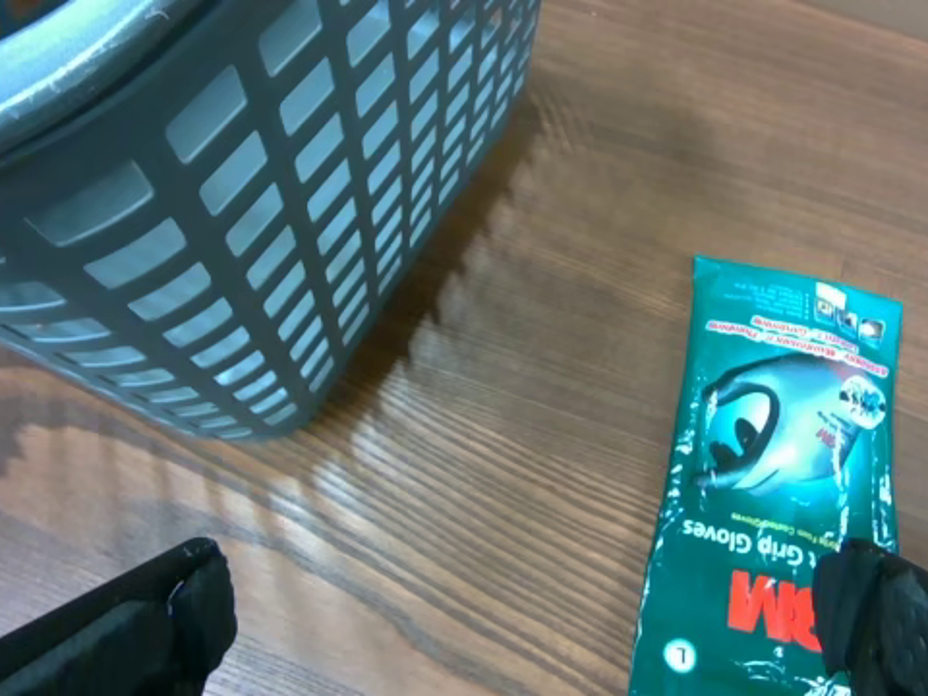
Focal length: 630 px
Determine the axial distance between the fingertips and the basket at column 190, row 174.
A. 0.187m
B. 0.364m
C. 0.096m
C
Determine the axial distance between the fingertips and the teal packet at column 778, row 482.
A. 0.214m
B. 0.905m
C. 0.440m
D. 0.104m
A
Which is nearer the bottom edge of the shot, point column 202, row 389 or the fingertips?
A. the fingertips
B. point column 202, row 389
A
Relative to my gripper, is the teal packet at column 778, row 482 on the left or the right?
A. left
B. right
B
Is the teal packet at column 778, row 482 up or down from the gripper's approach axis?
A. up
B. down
B
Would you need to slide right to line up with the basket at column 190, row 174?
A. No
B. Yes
A
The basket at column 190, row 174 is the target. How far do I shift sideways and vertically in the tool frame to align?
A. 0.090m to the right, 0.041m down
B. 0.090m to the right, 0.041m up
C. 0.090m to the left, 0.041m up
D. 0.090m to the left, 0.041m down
C
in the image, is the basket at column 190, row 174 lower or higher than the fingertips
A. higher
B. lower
A
